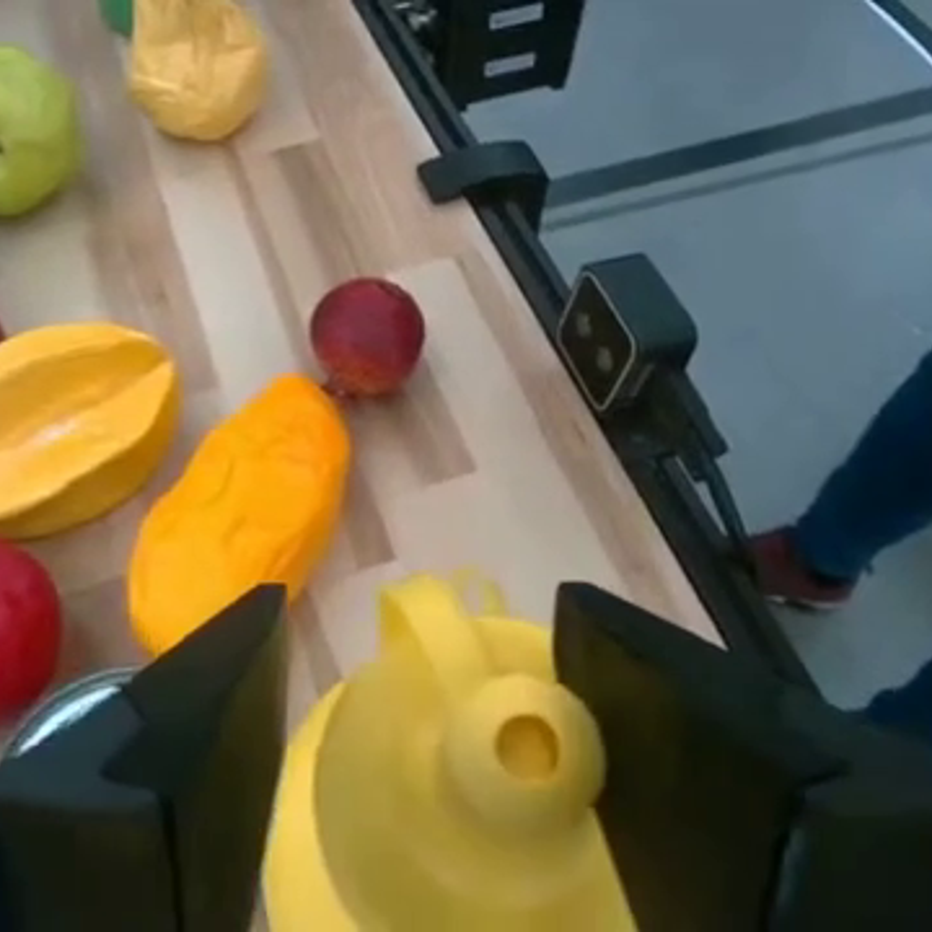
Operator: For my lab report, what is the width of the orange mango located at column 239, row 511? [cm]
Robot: 5.6 cm
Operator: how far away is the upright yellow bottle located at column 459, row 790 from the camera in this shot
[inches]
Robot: 3.7 in
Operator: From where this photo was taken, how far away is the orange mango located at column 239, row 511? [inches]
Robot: 11.0 in
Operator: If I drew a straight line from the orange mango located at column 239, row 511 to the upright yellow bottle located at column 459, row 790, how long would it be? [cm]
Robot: 19.3 cm
